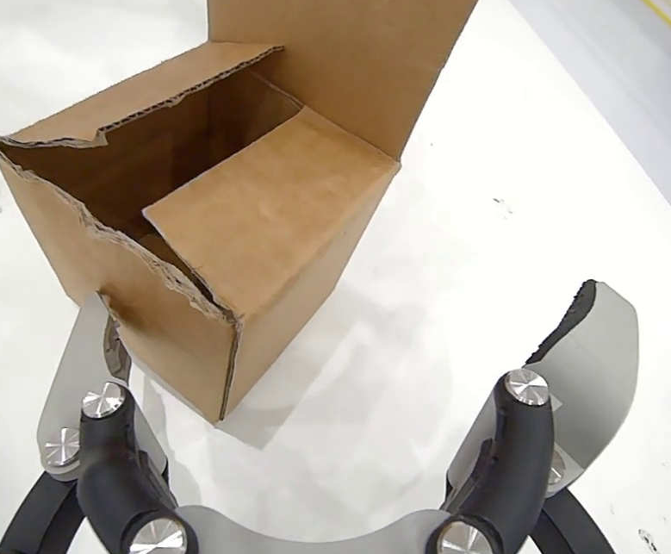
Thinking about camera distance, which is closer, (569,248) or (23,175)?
(23,175)

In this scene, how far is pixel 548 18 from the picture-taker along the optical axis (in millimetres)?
1932

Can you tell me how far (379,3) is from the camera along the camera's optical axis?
105 mm

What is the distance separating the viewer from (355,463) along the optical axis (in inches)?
6.32

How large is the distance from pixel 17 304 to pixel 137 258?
112mm

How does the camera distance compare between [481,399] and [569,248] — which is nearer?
[481,399]

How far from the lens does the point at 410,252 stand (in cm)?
21.5

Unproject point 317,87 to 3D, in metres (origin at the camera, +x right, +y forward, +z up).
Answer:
(-0.008, 0.132, 0.061)

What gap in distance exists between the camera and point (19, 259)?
0.567ft

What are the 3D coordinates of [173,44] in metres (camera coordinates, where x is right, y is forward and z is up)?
(-0.108, 0.260, 0.149)

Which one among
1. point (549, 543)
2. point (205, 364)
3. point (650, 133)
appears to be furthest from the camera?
point (650, 133)

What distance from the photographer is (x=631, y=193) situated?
0.28 meters

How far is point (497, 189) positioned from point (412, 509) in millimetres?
184

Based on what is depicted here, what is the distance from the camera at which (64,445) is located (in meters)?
0.08

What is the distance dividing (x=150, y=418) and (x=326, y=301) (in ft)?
0.28

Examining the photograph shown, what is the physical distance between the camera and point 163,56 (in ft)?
0.83

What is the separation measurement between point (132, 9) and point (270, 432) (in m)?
0.29

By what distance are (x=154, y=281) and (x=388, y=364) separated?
115 mm

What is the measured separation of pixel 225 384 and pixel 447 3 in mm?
117

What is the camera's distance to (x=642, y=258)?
0.817 feet

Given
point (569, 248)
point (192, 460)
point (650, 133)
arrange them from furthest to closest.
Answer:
point (650, 133) → point (569, 248) → point (192, 460)

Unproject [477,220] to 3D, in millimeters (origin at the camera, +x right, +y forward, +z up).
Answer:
(78, 236, 31)

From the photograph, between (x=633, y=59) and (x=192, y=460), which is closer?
(x=192, y=460)
